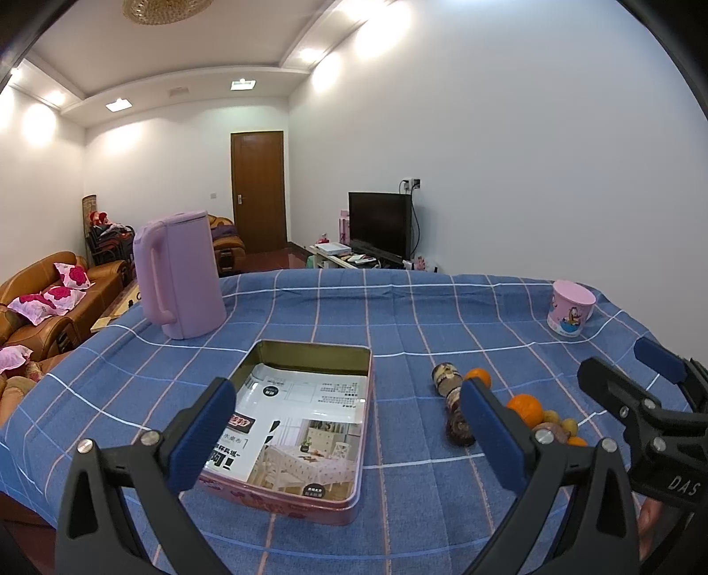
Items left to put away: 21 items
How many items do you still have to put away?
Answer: I still have 21 items to put away.
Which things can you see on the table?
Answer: I can see a light purple kettle, an open tin box with printed paper inside, a pink cartoon cup, some oranges and other small round items.
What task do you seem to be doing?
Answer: Handling items on a table
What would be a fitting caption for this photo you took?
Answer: Black grippers reach over a blue checked tablecloth in a bright living room.
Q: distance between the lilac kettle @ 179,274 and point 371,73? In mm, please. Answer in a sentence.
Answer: The distance is about 2383 mm.
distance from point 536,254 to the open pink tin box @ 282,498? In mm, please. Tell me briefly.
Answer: ~1336 mm
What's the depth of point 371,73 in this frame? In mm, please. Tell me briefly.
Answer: Depth: 1700 mm.
